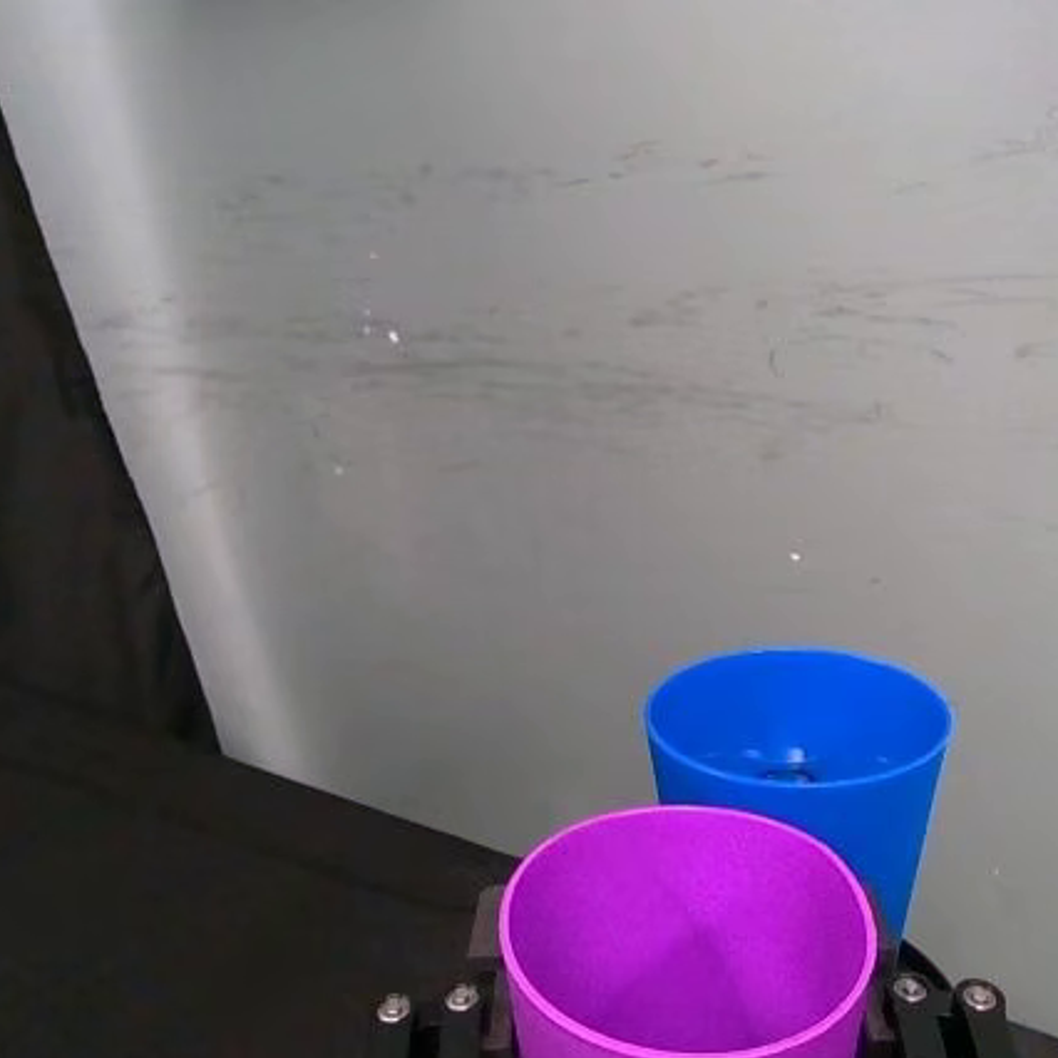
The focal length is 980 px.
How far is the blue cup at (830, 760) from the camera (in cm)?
20.7
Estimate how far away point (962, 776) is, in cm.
64.4
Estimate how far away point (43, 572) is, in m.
0.818
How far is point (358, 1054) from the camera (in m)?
0.350
